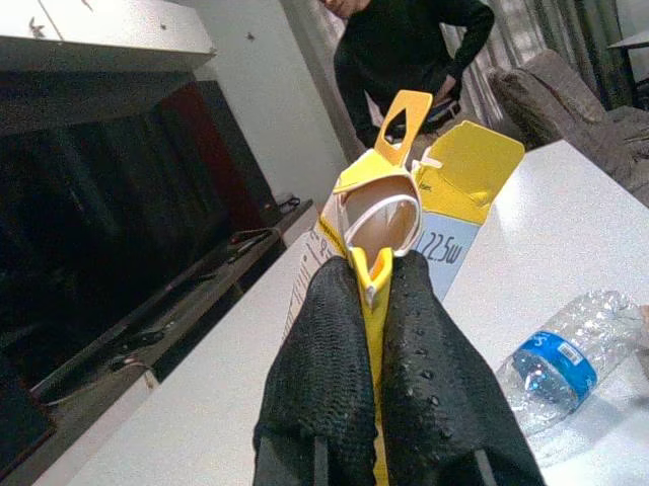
Of the carton near (405,192) and the surface at (586,369), the camera is farther from the surface at (586,369).
The distance of the surface at (532,352) from the surface at (586,369) is about 4 cm.
The scene depth at the surface at (514,357) is 31 cm.
The surface at (395,309) sits 7 cm from the camera.
The surface at (347,381) lies at roughly 6 cm from the camera.
Looking through the camera, the surface at (559,88) is about 123 cm away.
A straight line from the surface at (596,386) to the carton near (405,192) would be 28 cm long.
